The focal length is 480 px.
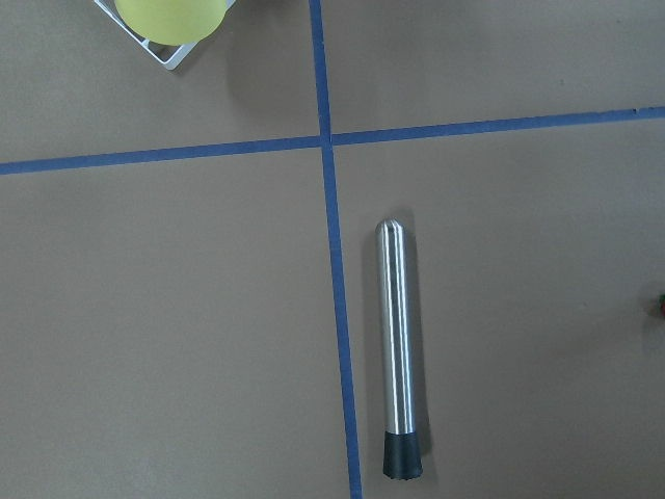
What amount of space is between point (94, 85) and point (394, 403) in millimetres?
372

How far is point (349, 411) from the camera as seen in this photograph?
1.351ft

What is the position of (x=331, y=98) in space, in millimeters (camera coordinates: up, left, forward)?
(132, 1, 415)

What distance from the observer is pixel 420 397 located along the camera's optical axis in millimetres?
411

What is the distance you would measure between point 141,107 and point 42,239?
0.143m

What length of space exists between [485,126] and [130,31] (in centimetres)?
31.3

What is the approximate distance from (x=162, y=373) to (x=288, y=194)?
0.188 metres

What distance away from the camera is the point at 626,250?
410 mm

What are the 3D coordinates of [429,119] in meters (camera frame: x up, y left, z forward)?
(0.114, -0.083, 0.413)

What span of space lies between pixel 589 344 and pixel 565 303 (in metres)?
0.041

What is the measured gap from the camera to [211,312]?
1.361 ft

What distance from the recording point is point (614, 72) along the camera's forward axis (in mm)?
411

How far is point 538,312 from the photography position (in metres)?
0.411

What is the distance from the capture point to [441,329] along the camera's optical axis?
0.412 metres

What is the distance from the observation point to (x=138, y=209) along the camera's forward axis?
0.416 metres

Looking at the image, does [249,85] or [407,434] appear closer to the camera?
[407,434]

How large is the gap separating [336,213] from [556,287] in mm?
197

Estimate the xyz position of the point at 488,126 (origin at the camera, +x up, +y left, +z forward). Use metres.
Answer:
(0.108, -0.133, 0.413)

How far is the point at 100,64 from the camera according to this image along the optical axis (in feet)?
1.371
